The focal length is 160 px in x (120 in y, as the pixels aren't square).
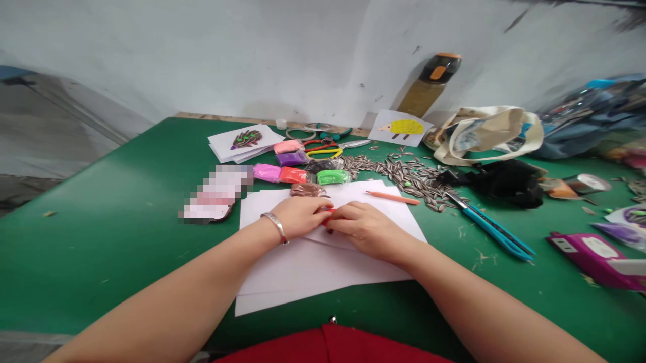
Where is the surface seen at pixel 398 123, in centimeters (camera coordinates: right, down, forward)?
(21.5, -21.4, 43.3)

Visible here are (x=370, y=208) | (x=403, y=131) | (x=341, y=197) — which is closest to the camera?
(x=370, y=208)

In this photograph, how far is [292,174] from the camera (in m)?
0.326

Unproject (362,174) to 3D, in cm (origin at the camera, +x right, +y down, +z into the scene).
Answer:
(9.9, -2.3, 37.4)

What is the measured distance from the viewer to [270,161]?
380 mm

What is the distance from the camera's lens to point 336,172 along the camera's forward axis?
33.3 cm

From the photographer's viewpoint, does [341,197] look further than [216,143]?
No

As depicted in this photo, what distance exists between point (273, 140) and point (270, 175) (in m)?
0.138

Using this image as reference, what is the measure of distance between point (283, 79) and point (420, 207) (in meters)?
0.519

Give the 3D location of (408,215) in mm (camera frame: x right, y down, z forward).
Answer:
(170, 88, 304)

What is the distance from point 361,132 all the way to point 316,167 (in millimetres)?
270

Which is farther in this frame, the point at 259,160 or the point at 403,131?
the point at 403,131

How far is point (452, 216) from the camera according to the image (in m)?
0.313

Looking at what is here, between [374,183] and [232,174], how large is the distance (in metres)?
0.306

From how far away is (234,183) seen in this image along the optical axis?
31.9cm

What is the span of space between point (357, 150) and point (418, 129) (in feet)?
0.600

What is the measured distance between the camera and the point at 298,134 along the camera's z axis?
0.478m

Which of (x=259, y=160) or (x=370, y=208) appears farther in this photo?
(x=259, y=160)

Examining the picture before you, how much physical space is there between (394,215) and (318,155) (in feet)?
0.838

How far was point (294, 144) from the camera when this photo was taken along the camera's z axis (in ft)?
1.339

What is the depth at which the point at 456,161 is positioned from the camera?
40.5 cm

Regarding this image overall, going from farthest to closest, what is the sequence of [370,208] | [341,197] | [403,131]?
[403,131], [341,197], [370,208]

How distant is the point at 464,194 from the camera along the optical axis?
0.356 metres
